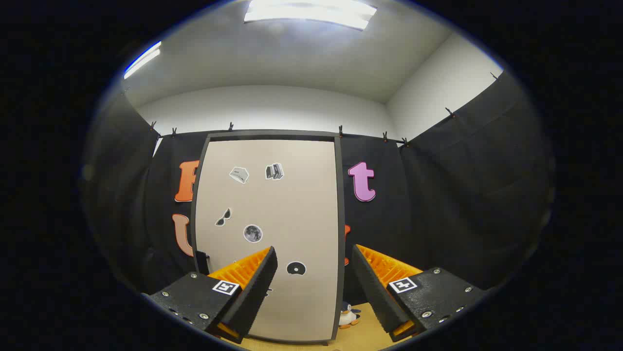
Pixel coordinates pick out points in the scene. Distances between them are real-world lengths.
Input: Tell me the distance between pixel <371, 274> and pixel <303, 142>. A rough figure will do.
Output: approximately 15 inches
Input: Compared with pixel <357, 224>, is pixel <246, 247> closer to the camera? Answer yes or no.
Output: yes
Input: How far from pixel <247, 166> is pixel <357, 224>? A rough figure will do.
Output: approximately 28 inches
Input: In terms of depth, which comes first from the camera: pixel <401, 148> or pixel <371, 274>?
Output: pixel <371, 274>
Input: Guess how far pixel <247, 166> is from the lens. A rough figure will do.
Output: approximately 14 inches
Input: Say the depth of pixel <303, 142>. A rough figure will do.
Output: approximately 16 inches
